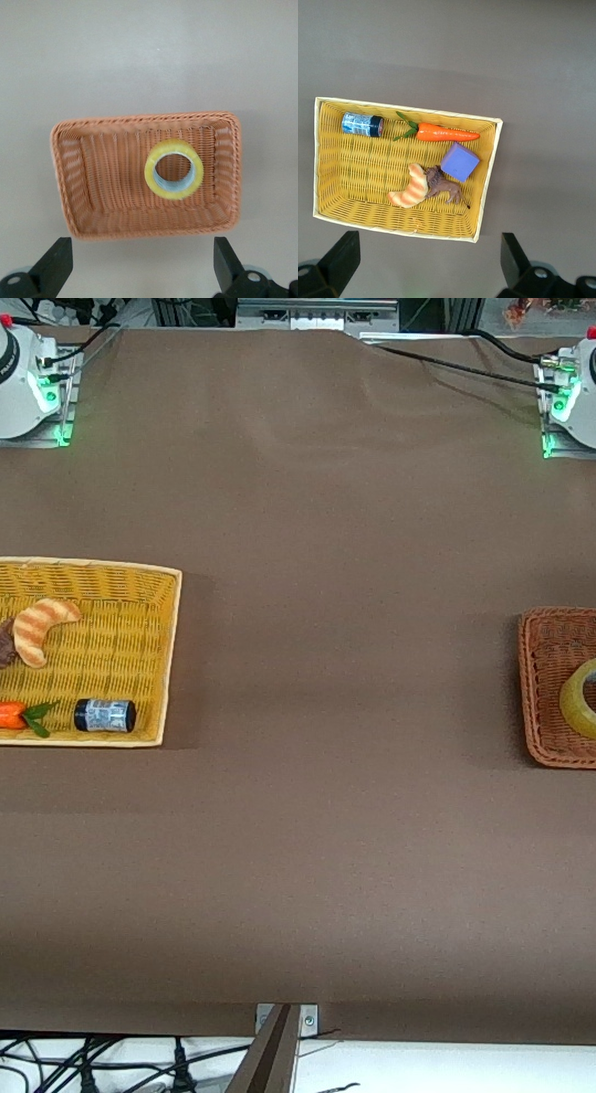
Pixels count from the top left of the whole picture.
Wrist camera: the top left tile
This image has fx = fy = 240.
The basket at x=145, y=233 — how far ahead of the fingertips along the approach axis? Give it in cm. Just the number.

30.3

